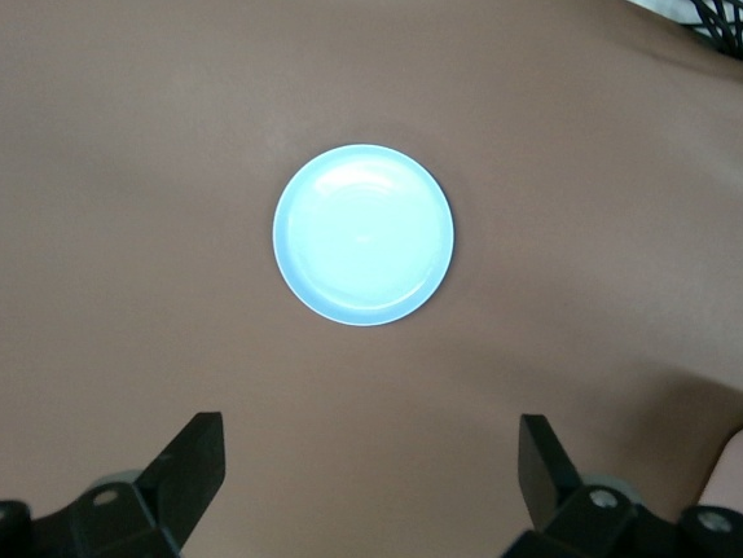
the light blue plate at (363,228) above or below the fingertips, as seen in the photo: above
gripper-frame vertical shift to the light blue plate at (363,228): up: 5.6 cm
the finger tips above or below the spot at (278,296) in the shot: below
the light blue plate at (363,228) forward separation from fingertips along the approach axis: 36.8 cm
